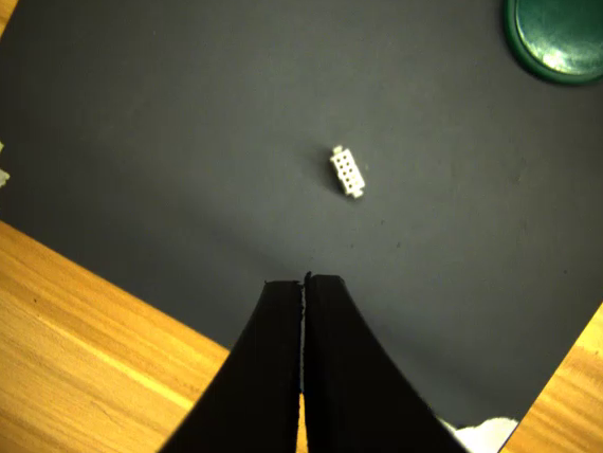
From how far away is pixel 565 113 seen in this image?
1.064ft

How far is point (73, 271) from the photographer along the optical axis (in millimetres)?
338

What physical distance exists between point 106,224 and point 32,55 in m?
0.09

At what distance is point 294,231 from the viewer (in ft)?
1.10

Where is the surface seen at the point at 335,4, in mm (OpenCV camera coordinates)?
(17, -110, 320)

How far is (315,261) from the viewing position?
0.34 m

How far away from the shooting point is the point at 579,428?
1.119ft

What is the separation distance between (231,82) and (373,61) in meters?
0.07

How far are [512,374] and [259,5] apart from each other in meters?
0.23

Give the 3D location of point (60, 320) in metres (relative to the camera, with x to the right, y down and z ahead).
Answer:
(-0.127, 0.049, 0.341)

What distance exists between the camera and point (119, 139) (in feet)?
1.08

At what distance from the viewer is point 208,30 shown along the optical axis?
0.32m

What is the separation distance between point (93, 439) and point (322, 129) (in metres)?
0.21

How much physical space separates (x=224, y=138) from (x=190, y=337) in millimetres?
107

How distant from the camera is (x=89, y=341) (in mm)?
342

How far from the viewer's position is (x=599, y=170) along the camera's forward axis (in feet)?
1.07

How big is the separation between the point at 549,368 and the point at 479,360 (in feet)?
0.12

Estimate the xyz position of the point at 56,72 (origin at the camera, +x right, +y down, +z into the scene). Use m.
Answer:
(-0.124, -0.078, 0.327)
